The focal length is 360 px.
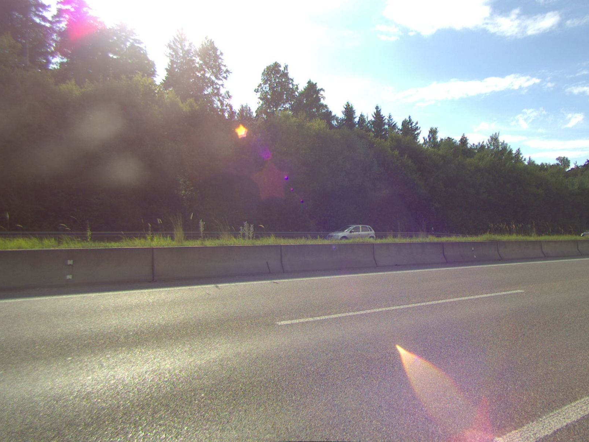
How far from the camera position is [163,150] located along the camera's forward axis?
29.2 metres

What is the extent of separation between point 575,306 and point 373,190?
103 feet

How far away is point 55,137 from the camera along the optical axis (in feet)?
84.8

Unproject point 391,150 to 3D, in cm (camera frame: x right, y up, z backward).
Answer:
(1156, 806, -4268)

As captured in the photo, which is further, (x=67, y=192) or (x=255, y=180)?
(x=255, y=180)

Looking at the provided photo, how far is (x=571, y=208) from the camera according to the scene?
58.2 metres

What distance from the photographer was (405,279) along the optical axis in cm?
916

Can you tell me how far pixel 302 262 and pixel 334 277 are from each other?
6.25 feet

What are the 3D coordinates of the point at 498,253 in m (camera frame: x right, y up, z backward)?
(9.09, -1.41, -15.50)

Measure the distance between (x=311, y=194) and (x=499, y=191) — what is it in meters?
30.4

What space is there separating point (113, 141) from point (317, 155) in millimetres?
18159

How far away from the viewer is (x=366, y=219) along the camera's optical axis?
39252 mm

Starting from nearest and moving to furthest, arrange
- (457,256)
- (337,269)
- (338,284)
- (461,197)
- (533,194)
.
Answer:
1. (338,284)
2. (337,269)
3. (457,256)
4. (461,197)
5. (533,194)

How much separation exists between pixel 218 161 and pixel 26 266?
76.2ft

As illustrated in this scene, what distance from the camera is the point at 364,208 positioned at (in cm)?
3895

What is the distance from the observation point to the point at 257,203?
3590 cm

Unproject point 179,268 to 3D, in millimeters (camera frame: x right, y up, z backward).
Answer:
(-2932, -1176, -9489)

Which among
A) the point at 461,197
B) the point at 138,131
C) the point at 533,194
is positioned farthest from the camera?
the point at 533,194

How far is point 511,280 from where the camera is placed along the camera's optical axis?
9129 millimetres

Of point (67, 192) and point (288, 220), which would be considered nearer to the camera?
point (67, 192)

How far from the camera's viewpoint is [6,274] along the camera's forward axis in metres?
7.98

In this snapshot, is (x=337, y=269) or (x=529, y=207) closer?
(x=337, y=269)

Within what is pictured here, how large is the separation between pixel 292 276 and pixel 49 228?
20494mm
